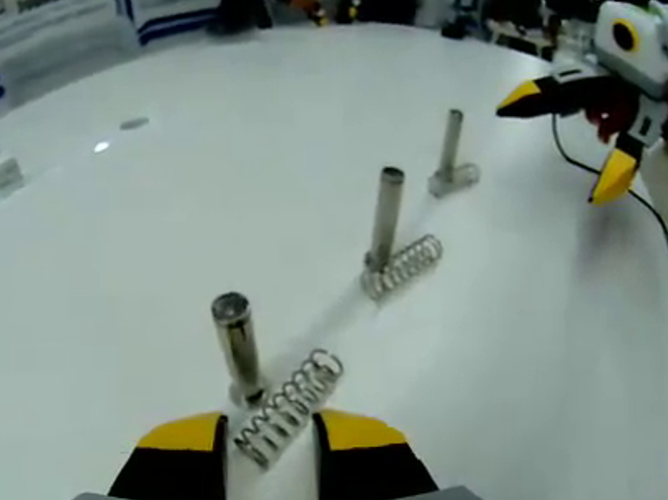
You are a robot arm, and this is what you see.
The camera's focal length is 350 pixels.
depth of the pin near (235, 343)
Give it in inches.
4.0 in
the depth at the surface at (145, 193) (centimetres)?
24.2 cm
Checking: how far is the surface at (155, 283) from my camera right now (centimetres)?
17.6 cm
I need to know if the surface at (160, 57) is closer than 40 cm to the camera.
no
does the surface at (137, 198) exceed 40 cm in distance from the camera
no
